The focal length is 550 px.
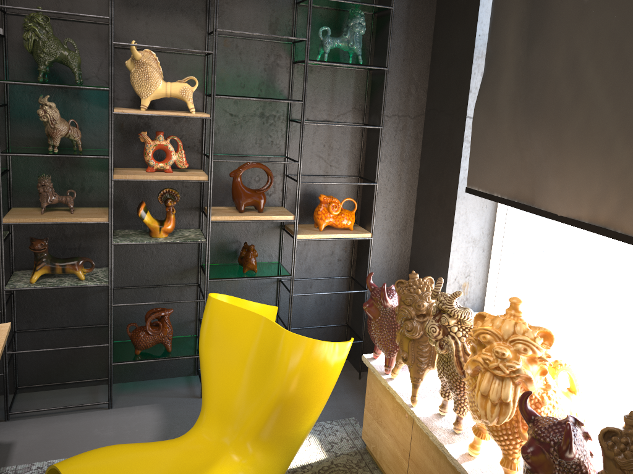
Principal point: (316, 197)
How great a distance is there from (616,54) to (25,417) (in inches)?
128

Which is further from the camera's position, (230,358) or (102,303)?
(102,303)

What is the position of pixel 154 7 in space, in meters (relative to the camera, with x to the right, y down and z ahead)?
(-0.87, -1.02, 2.92)

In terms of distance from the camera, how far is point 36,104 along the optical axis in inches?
111

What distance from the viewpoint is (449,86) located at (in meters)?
3.13

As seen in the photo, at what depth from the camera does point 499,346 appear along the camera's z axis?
164cm

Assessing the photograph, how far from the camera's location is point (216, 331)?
7.45 feet

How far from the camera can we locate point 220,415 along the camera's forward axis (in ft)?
7.19

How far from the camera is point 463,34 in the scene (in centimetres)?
300

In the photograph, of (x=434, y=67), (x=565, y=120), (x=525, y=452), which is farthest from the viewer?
(x=434, y=67)

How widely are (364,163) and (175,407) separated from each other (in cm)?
183

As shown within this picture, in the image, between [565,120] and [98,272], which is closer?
[565,120]

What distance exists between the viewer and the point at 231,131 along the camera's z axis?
3.18 meters

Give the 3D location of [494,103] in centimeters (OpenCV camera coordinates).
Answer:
(89, -47, 274)

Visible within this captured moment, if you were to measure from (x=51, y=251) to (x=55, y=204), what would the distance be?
0.26 metres

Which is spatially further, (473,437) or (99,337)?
(99,337)

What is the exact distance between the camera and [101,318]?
3145 millimetres

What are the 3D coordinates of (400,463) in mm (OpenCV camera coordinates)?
(368, 1165, 2387)

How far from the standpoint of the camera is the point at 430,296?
2.24 metres

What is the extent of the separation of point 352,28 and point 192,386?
232 centimetres

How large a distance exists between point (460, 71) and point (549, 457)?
2095 millimetres

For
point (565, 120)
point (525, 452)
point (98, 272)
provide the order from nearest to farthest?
point (525, 452)
point (565, 120)
point (98, 272)

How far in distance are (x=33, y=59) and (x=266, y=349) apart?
191 centimetres
